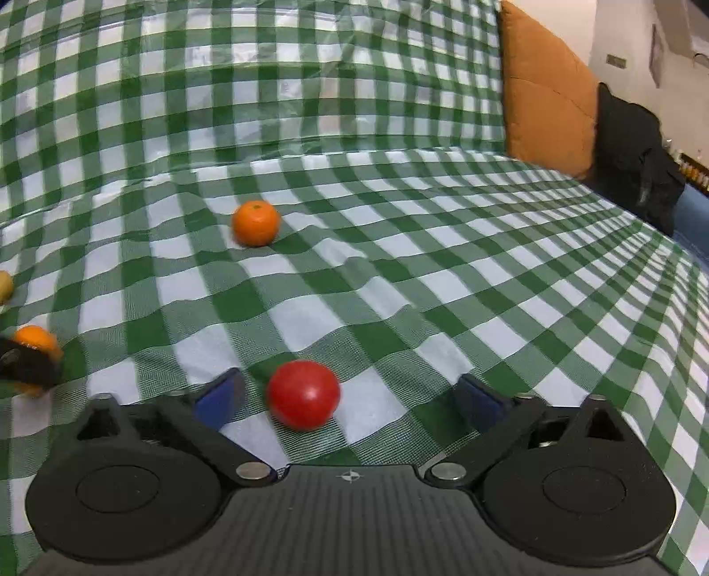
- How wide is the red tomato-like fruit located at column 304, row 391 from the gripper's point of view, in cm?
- 2.9 cm
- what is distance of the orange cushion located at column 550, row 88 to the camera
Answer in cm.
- 54.3 cm
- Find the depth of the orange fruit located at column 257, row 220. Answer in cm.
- 23.5 cm
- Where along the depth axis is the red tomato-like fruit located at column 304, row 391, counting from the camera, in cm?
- 12.7 cm
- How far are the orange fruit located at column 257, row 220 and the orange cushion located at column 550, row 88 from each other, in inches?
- 28.9 in
